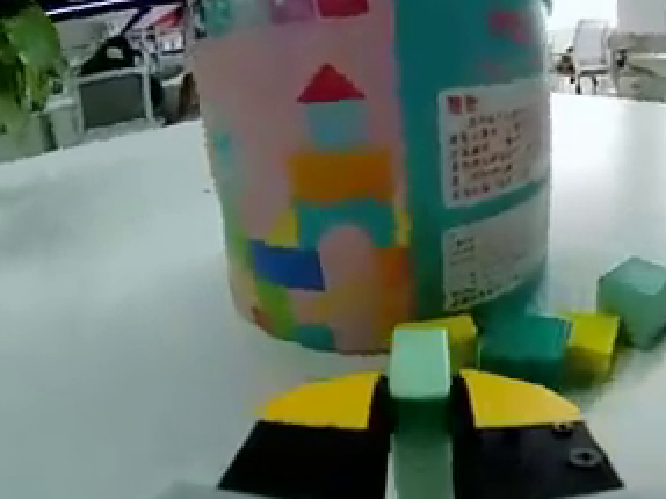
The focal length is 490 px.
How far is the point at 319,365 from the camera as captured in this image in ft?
0.735

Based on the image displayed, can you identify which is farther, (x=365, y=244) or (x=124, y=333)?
(x=124, y=333)

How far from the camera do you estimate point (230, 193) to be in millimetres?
228

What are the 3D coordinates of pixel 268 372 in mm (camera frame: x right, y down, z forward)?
(-31, 58, 223)

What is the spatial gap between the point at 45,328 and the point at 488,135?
0.278 meters

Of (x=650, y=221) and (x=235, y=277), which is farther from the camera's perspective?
(x=650, y=221)

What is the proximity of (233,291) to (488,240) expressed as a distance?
5.87 inches

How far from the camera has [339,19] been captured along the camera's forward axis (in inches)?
6.49

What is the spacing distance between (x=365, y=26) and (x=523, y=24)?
7.1 centimetres

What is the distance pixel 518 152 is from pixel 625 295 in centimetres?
8.1

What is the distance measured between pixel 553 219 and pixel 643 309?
0.540ft

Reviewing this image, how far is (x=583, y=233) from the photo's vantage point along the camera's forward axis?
30.4 cm

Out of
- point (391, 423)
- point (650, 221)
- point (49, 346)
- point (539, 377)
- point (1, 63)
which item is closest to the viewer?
point (391, 423)

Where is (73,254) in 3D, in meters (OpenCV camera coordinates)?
(-0.222, 0.013, 0.377)

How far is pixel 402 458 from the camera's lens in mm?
118

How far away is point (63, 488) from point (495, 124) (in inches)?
9.08

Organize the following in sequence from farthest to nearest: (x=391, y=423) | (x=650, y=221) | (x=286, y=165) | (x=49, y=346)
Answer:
(x=650, y=221) → (x=49, y=346) → (x=286, y=165) → (x=391, y=423)

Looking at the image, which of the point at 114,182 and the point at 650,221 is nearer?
the point at 650,221

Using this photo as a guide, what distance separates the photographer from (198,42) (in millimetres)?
210

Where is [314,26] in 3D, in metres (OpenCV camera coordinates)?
(-0.009, -0.082, 0.168)

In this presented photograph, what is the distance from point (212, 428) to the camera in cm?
19.0

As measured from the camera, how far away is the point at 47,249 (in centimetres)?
39.1

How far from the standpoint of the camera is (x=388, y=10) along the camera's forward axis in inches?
6.34
